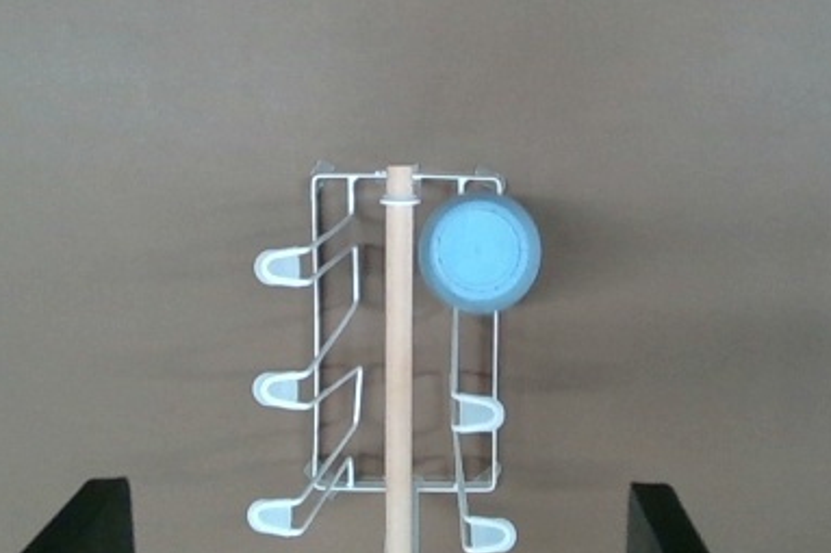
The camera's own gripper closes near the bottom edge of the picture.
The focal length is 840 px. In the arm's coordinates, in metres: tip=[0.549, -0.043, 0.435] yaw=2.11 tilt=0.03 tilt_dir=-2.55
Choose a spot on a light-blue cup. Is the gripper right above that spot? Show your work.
Light-blue cup: pixel (480, 243)
Where the gripper would land: (414, 304)
Error right in the picture ≈ 0.035 m
Error up in the picture ≈ 0.030 m
Picture right, in the arm's axes = (cos(yaw), sin(yaw)) = (cos(2.11), sin(2.11)) = (-0.513, 0.858)
Picture up, in the arm's axes = (-sin(yaw), cos(yaw)) = (-0.858, -0.513)
Move = error right × picture right + error up × picture up = 0.035 × (-0.513, 0.858) + 0.030 × (-0.858, -0.513) = (-0.044, 0.015) m
Goal = tip + move = (0.549, -0.043) + (-0.044, 0.015) = (0.505, -0.028) m
Length of the move = √((-0.044)² + 0.015²) = 0.046 m
Lined up (within 0.02 m)? 0.046 ≥ 0.02, so no
